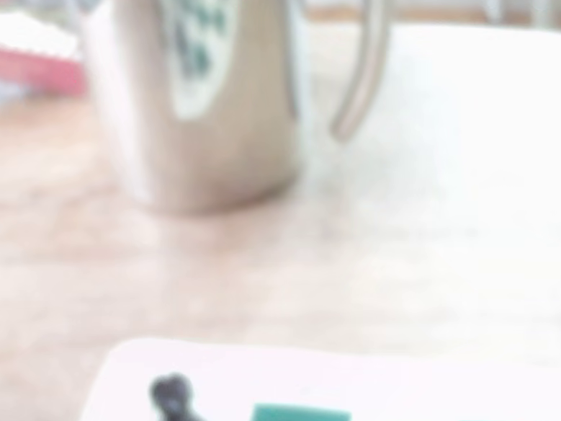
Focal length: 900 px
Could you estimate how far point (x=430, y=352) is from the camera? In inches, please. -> 13.1 in
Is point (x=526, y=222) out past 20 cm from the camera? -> yes
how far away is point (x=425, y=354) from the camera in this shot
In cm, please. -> 33.4 cm
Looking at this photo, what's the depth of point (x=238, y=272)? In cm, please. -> 37.3 cm
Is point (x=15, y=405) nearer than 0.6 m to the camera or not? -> yes
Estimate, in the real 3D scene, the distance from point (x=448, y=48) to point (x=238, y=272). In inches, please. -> 8.2 in
